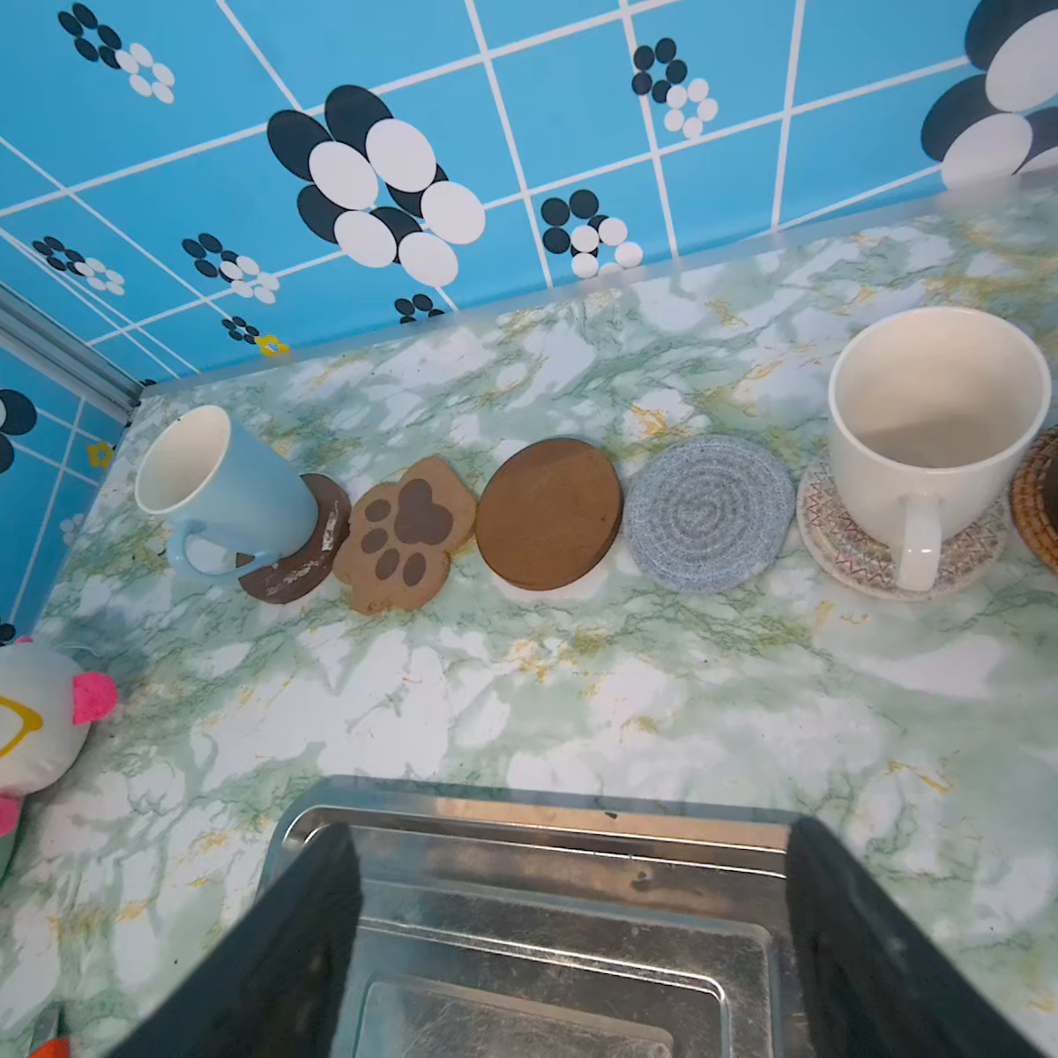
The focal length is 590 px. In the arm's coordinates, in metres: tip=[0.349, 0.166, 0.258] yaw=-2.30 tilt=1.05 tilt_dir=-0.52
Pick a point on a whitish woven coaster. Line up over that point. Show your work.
Whitish woven coaster: at (858, 547)
Spot straight below the gripper: (721, 892)
Error right in the image ≈ 0.097 m
Error up in the image ≈ 0.159 m
Image right, in the arm's axes = (cos(yaw), sin(yaw)) = (cos(-2.30), sin(-2.30)) = (-0.666, -0.746)
Image up, in the arm's axes = (-sin(yaw), cos(yaw)) = (0.746, -0.666)
Move = error right × image right + error up × image up = 0.097 × (-0.666, -0.746) + 0.159 × (0.746, -0.666) = (0.054, -0.178) m
Target = tip + move = (0.349, 0.166) + (0.054, -0.178) = (0.403, -0.012) m
Distance to move = √(0.054² + (-0.178)²) = 0.186 m
Lined up already (within 0.02 m)? 0.186 ≥ 0.02, so no
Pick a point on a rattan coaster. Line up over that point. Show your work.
Rattan coaster: at (1042, 521)
Spot straight below the gripper: (721, 892)
Error right in the image ≈ 0.187 m
Error up in the image ≈ 0.159 m
Image right, in the arm's axes = (cos(yaw), sin(yaw)) = (cos(-2.30), sin(-2.30)) = (-0.666, -0.746)
Image up, in the arm's axes = (-sin(yaw), cos(yaw)) = (0.746, -0.666)
Move = error right × image right + error up × image up = 0.187 × (-0.666, -0.746) + 0.159 × (0.746, -0.666) = (-0.006, -0.245) m
Target = tip + move = (0.349, 0.166) + (-0.006, -0.245) = (0.343, -0.079) m
Distance to move = √((-0.006)² + (-0.245)²) = 0.245 m
Lined up already (within 0.02 m)? 0.245 ≥ 0.02, so no
